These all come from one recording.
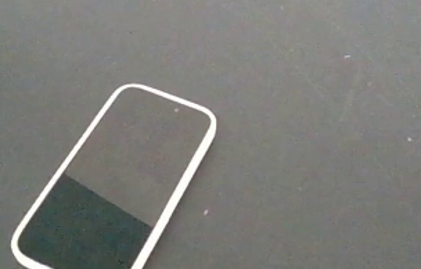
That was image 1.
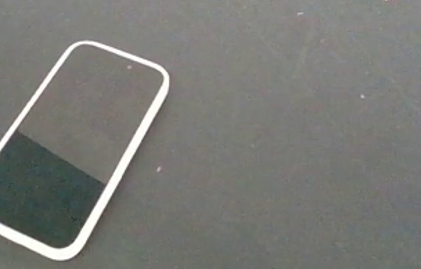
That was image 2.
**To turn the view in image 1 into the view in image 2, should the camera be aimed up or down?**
down

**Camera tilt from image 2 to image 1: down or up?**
up

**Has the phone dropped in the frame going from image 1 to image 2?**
no

